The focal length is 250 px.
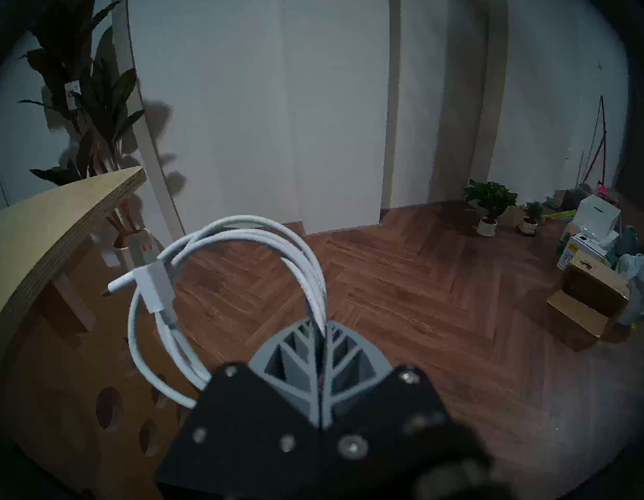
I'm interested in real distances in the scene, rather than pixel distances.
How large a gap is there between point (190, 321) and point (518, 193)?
236.1cm

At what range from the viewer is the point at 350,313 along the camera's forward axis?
1.06 metres

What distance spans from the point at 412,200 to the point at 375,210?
0.43m

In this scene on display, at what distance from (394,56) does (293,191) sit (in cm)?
99.9

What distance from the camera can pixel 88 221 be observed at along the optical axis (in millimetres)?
203

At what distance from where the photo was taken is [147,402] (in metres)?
0.35

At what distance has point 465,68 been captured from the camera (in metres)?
1.40

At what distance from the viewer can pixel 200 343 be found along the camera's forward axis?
0.95 m

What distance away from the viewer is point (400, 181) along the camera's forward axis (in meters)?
1.76

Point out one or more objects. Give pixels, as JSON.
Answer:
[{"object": "cable", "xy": [222, 293]}]

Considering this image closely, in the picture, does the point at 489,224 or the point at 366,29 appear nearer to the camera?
the point at 366,29

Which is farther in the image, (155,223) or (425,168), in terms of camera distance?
(425,168)

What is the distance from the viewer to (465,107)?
5.077 feet

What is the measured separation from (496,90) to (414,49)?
60.1cm

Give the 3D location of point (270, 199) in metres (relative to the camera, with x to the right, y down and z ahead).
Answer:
(-0.335, -0.329, 1.641)

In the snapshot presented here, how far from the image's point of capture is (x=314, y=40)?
3.453 ft

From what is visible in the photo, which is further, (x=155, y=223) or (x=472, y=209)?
(x=472, y=209)

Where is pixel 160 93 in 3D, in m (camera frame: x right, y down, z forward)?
(-0.862, -0.838, 1.182)
